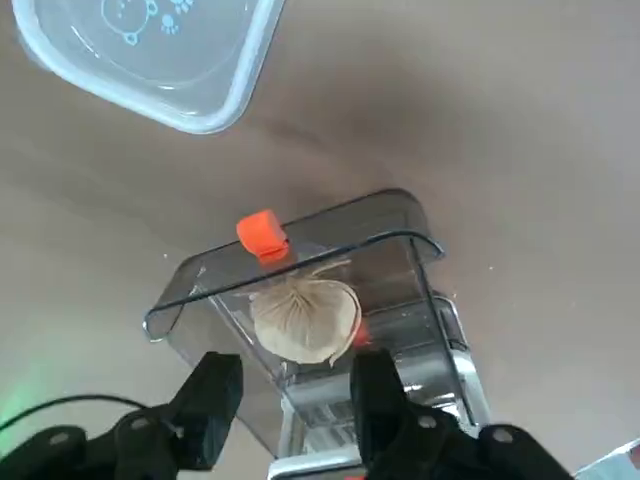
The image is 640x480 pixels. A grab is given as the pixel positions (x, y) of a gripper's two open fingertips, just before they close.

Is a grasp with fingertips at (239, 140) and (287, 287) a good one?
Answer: Yes

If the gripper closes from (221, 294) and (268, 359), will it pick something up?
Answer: No

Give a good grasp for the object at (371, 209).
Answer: [[210, 225], [250, 289]]

